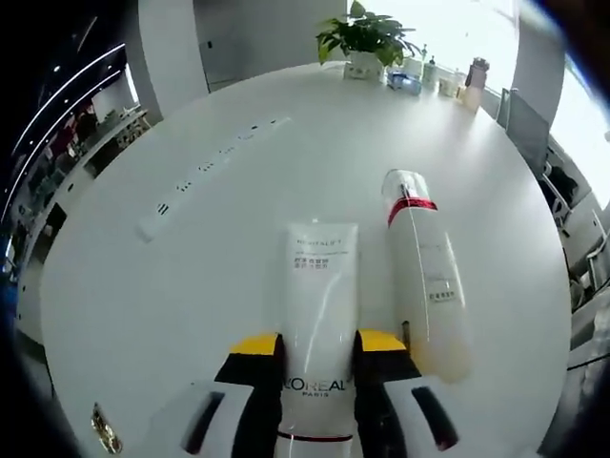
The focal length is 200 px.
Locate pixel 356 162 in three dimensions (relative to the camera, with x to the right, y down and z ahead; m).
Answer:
(0.051, -0.093, 0.222)

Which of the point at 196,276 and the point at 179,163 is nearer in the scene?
the point at 196,276

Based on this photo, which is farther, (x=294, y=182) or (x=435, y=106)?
(x=435, y=106)

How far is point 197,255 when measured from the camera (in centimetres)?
15.9

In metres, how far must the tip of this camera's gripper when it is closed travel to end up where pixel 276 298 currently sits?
0.029

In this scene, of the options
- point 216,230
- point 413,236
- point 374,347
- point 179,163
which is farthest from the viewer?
point 179,163

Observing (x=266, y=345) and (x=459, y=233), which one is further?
(x=459, y=233)

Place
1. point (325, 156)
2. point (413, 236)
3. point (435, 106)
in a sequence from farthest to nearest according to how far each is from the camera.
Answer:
point (435, 106)
point (325, 156)
point (413, 236)

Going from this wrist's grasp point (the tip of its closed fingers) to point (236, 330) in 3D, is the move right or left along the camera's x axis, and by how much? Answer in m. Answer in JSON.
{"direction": "left", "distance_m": 0.051}

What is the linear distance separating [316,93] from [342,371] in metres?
0.546

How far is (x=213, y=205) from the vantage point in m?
0.192

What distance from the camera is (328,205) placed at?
184 mm

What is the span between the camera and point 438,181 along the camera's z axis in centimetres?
20.5

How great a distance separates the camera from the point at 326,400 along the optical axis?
0.086m

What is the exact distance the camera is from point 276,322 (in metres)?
0.128

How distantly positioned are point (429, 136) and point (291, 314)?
0.355 meters

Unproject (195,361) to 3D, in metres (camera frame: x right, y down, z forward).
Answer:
(-0.086, 0.087, 0.109)

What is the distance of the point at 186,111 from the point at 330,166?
0.634 metres

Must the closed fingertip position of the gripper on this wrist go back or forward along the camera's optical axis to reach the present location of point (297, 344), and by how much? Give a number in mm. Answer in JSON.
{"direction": "back", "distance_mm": 25}

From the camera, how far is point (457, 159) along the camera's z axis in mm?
239

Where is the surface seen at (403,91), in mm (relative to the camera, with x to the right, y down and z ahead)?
(298, -498, 479)

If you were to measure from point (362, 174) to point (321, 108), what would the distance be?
234mm

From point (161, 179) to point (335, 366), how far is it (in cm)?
33.0

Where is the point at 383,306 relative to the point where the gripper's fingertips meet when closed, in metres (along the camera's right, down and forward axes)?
(0.052, -0.005, 0.006)

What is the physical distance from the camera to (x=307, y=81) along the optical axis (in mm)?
523

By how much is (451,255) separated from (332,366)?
3.97 inches

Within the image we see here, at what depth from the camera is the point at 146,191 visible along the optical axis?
0.226 meters
